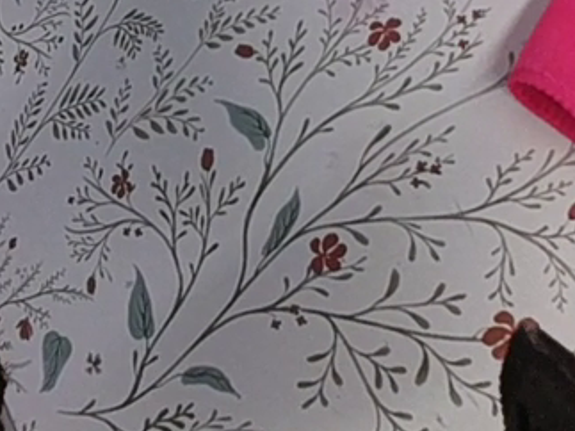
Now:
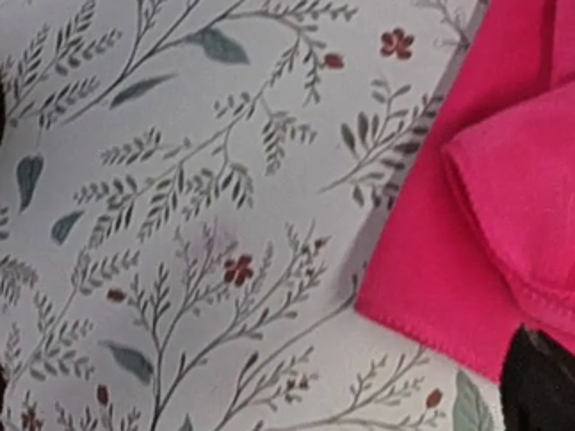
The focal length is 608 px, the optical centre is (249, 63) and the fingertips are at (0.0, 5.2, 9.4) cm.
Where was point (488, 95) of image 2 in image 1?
out of view
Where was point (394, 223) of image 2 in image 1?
out of view
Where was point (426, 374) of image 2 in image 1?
[574, 179]
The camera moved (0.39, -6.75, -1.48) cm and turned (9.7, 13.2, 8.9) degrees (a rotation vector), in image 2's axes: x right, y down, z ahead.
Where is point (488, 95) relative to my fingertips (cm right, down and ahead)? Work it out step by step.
Match in image 1: out of view, so can't triangulate
Depth ≈ 24.8 cm
Right of the camera ≈ 10.3 cm
Down from the camera ≈ 1.4 cm
Offset = (right, down, depth) − fingertips = (10.3, 1.4, 24.8) − (0.0, 5.2, 9.4) = (10.3, -3.8, 15.4) cm
Is that point where the fingertips would close? no
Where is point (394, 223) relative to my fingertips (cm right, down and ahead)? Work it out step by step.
Match in image 1: out of view, so can't triangulate
Depth ≈ 23.6 cm
Right of the camera ≈ 5.8 cm
Down from the camera ≈ 6.5 cm
Offset = (right, down, depth) − fingertips = (5.8, 6.5, 23.6) − (0.0, 5.2, 9.4) = (5.8, 1.3, 14.2) cm
Is that point where the fingertips would close? no
